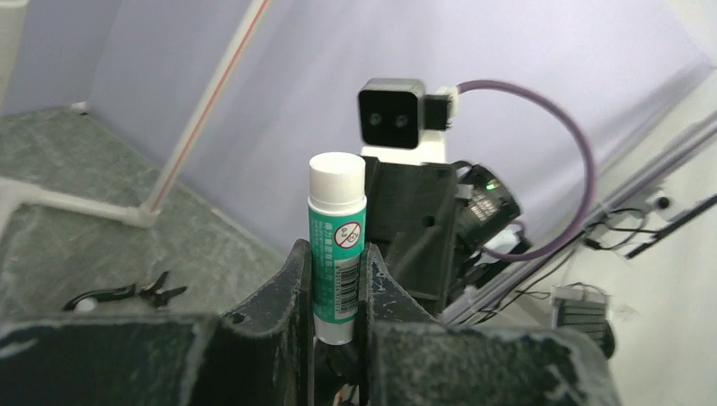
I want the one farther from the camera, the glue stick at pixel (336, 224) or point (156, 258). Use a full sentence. Of the two, the glue stick at pixel (336, 224) and point (156, 258), the farther is point (156, 258).
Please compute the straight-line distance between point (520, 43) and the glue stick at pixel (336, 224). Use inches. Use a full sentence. Measured in 3D, the distance from point (520, 43) to the glue stick at pixel (336, 224) is 29.0 in.
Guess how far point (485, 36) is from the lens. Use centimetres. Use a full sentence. Point (485, 36) has a depth from the camera of 70.4 cm.
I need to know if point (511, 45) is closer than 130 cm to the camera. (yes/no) Yes
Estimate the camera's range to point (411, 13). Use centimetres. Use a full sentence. Point (411, 13) lies at roughly 69.5 cm from the camera.
